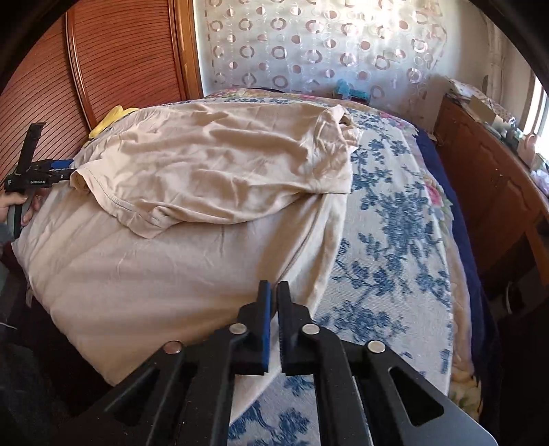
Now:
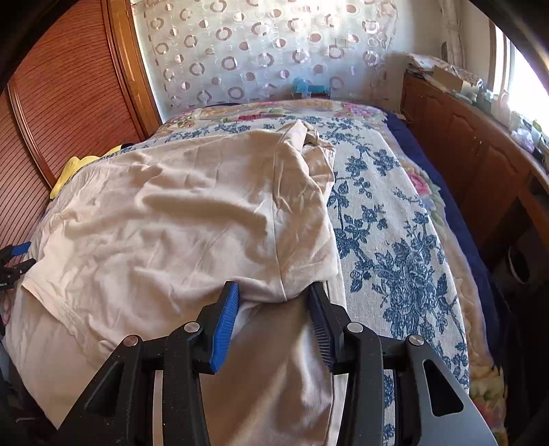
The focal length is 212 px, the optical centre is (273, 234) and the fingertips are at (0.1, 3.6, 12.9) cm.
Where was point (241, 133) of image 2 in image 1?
[294, 104]
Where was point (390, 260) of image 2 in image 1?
[390, 200]
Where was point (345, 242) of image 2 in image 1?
[360, 182]
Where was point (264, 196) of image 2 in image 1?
[308, 136]
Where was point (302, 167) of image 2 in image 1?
[338, 128]
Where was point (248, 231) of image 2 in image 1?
[293, 158]
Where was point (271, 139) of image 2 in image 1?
[318, 109]
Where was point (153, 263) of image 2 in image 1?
[216, 167]
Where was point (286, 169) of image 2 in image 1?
[326, 125]
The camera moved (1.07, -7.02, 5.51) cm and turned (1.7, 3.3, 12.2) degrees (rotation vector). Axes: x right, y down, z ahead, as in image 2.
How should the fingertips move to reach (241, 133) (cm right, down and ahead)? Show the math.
Same point in image 1: (294, 104)
Lens distortion: too large to triangulate
Depth by eye ≈ 22.1 cm
Right of the camera ≈ -3.7 cm
Down from the camera ≈ -11.6 cm
From the fingertips = (right, down, depth) - fingertips = (-3.7, -11.6, 22.1) - (0.1, 3.6, 12.9) = (-3.8, -15.2, 9.2) cm
Between the fingers? no
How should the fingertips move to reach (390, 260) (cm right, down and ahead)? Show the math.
Same point in image 1: (390, 200)
Lens distortion: too large to triangulate
Depth by eye ≈ 13.9 cm
Right of the camera ≈ 8.6 cm
Down from the camera ≈ 1.9 cm
From the fingertips = (right, down, depth) - fingertips = (8.6, 1.9, 13.9) - (0.1, 3.6, 12.9) = (8.5, -1.7, 1.0) cm
Between the fingers? no
